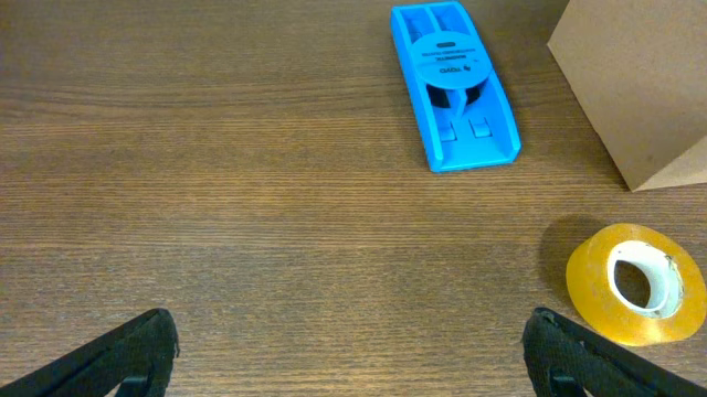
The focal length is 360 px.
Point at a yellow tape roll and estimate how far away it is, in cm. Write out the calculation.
Pixel: (666, 321)
Endpoints: (636, 225), (636, 345)
Size in the image = 345 - 225 = 120 px
Actual size ~ 5.8 cm
Depth = focal length * actual size / size in the image = 360 * 5.8 / 120 = 17.4 cm
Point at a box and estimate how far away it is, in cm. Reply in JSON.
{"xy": [626, 44], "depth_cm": 19.6}
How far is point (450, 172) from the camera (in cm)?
22.3
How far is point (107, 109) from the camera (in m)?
0.26
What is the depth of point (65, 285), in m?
0.20
